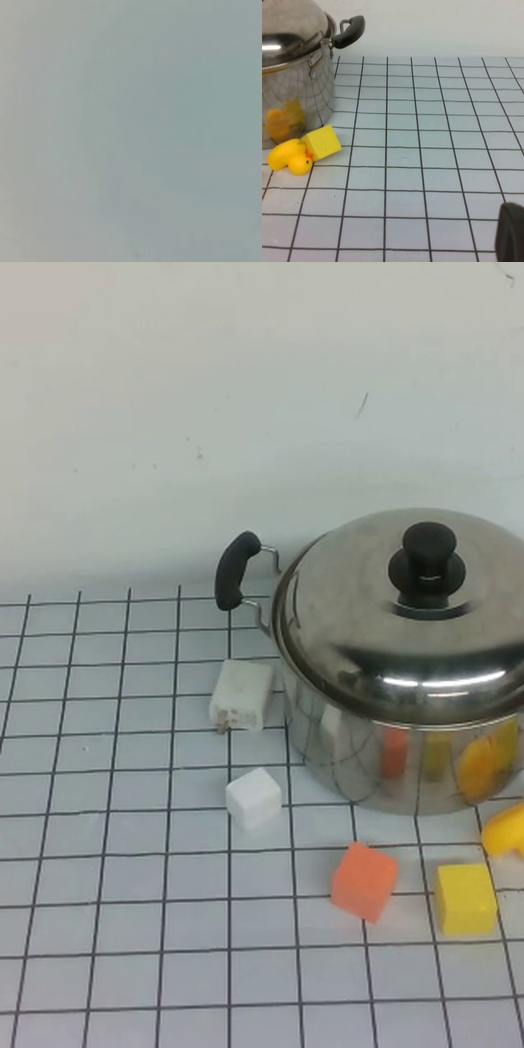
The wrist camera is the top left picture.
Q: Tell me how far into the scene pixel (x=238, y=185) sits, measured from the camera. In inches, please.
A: 29.0 inches
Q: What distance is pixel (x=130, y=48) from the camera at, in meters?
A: 0.653 meters
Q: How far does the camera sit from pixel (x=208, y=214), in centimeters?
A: 74.8 centimeters
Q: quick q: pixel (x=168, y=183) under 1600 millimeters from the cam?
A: yes
